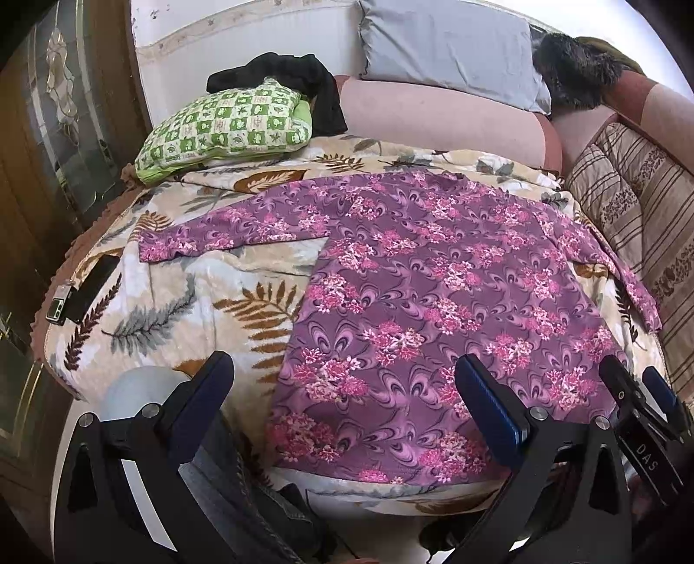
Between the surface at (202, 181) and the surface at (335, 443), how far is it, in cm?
Around 61.2 centimetres
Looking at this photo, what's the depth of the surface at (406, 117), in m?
Around 0.588 metres
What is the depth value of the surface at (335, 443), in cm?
Around 21.5 centimetres
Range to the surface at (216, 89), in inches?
Around 20.9 inches
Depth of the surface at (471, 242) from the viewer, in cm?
Around 39.1 centimetres
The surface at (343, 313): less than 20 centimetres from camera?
No
